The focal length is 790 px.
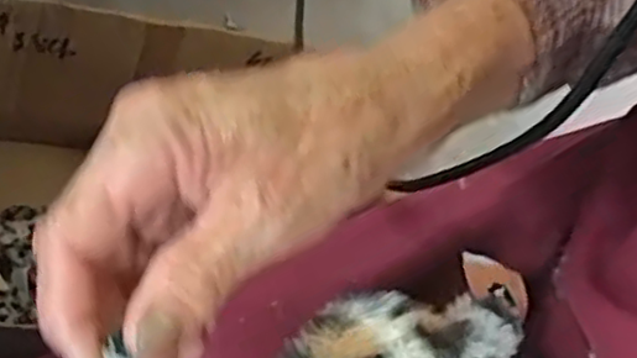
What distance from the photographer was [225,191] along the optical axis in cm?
22.2

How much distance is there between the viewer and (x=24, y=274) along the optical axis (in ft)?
2.723

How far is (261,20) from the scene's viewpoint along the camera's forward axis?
4.254 feet

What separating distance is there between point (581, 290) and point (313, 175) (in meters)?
0.111

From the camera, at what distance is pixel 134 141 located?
0.714ft

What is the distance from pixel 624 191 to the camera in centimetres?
31.3

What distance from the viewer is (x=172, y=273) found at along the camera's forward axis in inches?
8.67

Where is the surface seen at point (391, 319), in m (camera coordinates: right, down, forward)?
(0.021, 0.042, 0.240)

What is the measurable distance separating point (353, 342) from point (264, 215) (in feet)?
0.162

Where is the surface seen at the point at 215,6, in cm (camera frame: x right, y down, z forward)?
(-17.2, -28.0, 132.3)

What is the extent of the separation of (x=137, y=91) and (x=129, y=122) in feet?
0.034

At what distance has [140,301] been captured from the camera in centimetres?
21.9

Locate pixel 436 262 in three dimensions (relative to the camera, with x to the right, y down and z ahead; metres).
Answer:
(0.049, 0.037, 0.356)

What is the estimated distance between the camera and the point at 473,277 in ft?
0.985

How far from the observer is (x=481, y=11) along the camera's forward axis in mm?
270
